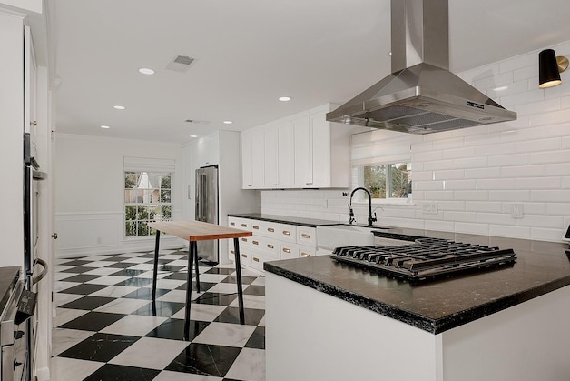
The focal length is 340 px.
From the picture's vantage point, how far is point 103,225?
651 centimetres

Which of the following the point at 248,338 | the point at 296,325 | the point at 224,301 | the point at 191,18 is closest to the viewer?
the point at 296,325

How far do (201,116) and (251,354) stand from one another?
130 inches

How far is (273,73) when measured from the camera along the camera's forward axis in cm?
305

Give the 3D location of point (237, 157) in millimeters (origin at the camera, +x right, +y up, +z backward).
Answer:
(-820, 562, -5899)

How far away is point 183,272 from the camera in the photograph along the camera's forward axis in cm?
499

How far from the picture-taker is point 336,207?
4362mm

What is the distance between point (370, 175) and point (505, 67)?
1739 mm

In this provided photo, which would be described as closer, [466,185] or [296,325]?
[296,325]

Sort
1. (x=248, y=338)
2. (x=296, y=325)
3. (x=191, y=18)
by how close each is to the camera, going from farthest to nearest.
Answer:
(x=248, y=338) > (x=191, y=18) > (x=296, y=325)

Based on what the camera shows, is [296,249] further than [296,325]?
Yes

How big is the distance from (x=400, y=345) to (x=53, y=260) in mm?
2951

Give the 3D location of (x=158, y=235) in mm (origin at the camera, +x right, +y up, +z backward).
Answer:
(-1452, -520, -3931)

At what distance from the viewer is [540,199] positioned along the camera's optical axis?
8.19 feet

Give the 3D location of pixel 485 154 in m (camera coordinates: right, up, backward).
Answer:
(1.64, 0.30, -2.82)

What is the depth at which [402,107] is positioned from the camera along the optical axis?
1753 mm

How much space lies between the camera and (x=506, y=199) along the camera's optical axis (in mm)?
2677

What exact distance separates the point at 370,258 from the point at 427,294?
394mm

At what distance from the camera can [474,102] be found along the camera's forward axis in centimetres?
171

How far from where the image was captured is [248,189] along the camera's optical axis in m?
5.95

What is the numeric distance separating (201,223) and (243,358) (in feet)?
6.42

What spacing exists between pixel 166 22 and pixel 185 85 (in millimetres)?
1251

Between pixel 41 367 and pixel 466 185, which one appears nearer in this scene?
pixel 41 367
